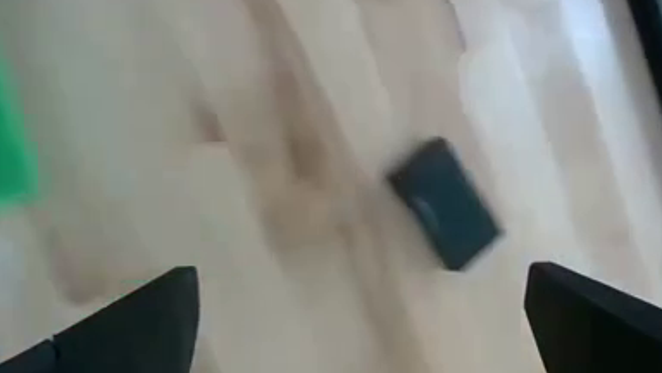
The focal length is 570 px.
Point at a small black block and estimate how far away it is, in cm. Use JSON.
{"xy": [428, 180], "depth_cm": 27.8}
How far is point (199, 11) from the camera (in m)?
0.26
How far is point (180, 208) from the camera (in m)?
0.25
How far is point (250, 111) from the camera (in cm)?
26.5
